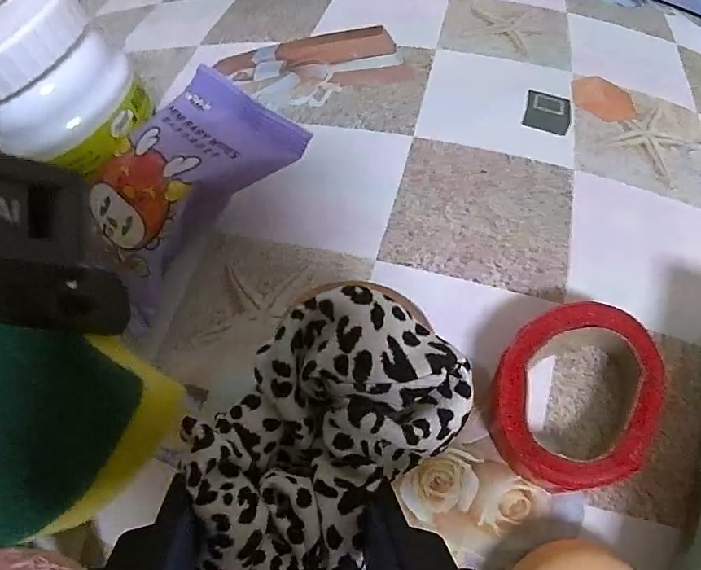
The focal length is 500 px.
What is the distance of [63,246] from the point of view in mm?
75

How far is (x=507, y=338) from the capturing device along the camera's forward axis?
15.4cm

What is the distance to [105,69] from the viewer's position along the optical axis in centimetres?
14.5

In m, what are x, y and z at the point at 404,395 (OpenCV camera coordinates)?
(0.012, 0.023, 0.105)

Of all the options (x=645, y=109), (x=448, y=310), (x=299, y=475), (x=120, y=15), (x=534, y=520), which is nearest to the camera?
(x=299, y=475)

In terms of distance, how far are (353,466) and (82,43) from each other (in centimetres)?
15.4

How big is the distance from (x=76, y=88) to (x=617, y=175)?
199 mm

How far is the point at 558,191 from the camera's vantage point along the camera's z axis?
0.580ft

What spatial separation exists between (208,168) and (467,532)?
136mm

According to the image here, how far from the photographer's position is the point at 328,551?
99 mm

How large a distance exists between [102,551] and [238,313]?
0.096 metres

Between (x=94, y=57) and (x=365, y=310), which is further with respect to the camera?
(x=94, y=57)

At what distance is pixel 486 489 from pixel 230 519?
0.076m

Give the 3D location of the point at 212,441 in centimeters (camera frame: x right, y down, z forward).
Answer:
(-3.0, 3.4, 10.3)

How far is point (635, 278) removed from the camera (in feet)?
0.515

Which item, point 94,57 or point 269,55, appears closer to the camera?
point 94,57

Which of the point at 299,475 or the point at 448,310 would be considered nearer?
the point at 299,475

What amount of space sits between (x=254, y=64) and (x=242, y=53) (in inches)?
0.62

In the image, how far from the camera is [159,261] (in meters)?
0.158

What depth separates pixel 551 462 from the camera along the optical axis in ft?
0.398

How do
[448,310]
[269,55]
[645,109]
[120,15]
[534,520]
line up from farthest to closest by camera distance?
[120,15] → [269,55] → [645,109] → [448,310] → [534,520]

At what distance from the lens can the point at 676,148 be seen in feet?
0.595

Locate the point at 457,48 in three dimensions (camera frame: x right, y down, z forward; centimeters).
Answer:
(5.5, -11.6, 22.3)
